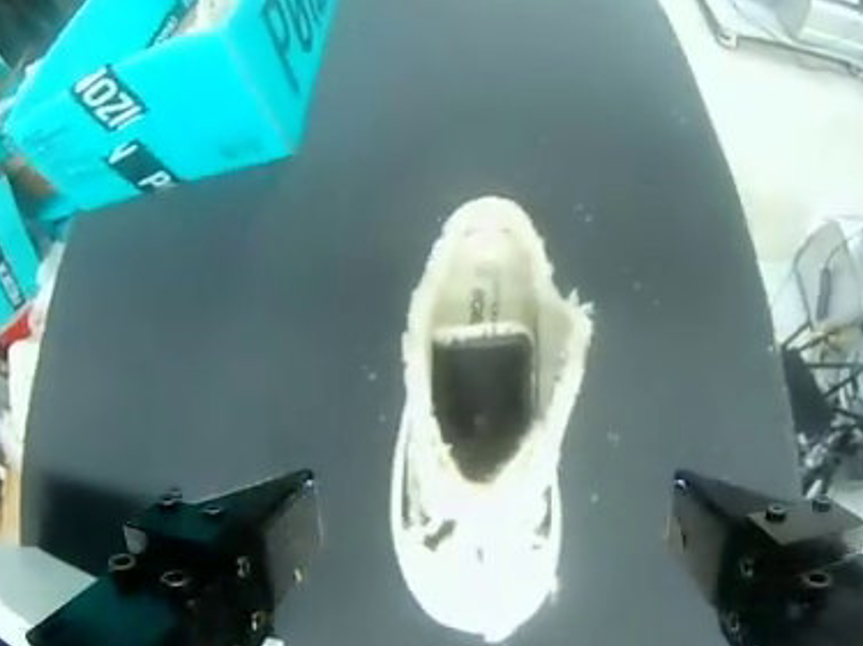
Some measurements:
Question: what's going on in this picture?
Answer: a pale shoe with fuzzy edges sits on a dark table between two black gripper jaws, with a bright turquoise box off to the upper left.

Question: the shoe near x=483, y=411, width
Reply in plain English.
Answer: 0.073 meters

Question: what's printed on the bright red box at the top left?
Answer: the box at the top left is actually turquoise, not red, and it has partly visible black and white lettering on it.

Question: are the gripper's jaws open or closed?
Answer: open

